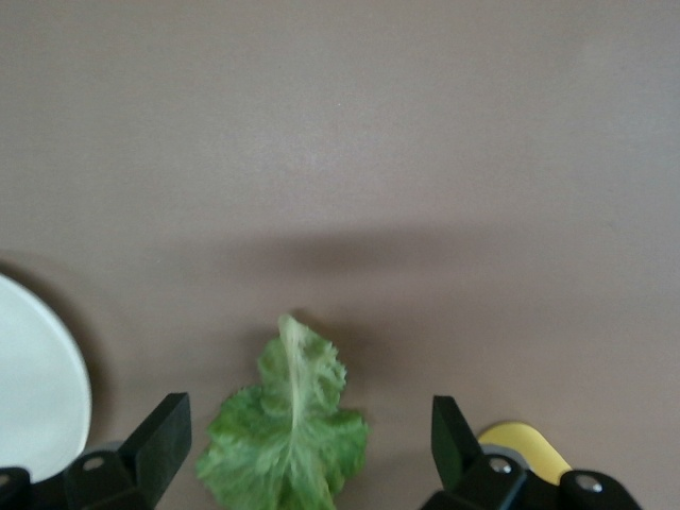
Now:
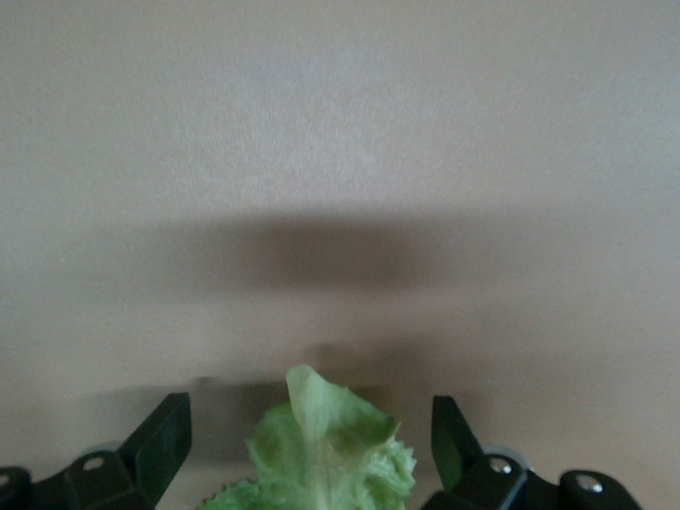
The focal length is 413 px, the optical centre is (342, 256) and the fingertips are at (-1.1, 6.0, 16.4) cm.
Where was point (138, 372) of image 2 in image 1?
[198, 322]
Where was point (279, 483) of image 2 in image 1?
[273, 381]
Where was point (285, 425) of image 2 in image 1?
[277, 348]
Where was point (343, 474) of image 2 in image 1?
[306, 372]
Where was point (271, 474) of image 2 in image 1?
[269, 376]
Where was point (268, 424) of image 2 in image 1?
[268, 349]
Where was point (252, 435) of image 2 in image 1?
[260, 355]
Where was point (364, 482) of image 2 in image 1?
[318, 380]
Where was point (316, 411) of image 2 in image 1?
[292, 339]
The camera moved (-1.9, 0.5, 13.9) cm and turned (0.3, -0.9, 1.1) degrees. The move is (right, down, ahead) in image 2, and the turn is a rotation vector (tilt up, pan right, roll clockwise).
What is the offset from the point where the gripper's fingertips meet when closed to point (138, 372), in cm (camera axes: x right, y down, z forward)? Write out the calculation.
In image 1: (198, 322)
Lens distortion: small
With the camera's turn undone = (198, 322) rotated by (-0.3, 0.9, -1.1) degrees = (206, 327)
Parallax in x = 206 - 138 = 68 px
Pixels from centre = 206 - 342 = -136 px
Depth = (focal length · move right - pixels from centre · move ahead) / parallax = (413 · (-1.9) - (-136) · 13.9) / 68 = (-784.7 - (-1890.4)) / 68 = 1105.7 / 68 = 16.3 cm
Right of the camera = (x - centre x) · depth / focal length = (138 - 342) · 16.3 / 413 = -8.1 cm
Down from the camera = (y - centre y) · depth / focal length = (372 - 256) · 16.3 / 413 = 4.6 cm
Offset = (right, down, depth) - fingertips = (-8.1, 4.6, 16.3) - (-1.1, 6.0, 16.4) = (-7.0, -1.4, -0.1) cm
Between the fingers? no
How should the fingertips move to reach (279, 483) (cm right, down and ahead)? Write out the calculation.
In image 1: (273, 381)
Lens distortion: small
With the camera's turn undone = (273, 381) rotated by (-0.3, 0.9, -1.1) degrees = (282, 384)
Parallax in y = 384 - 483 = -99 px
Pixels from centre = 384 - 256 = 128 px
Depth = (focal length · move down - pixels from centre · move ahead) / parallax = (413 · 0.5 - 128 · 13.9) / (-99) = (206.5 - 1779.2) / (-99) = -1572.7 / (-99) = 15.9 cm
Right of the camera ≈ -2.4 cm
Down from the camera ≈ 8.9 cm
Offset = (right, down, depth) - fingertips = (-2.4, 8.9, 15.9) - (-1.1, 6.0, 16.4) = (-1.3, 2.9, -0.5) cm
Between the fingers? no
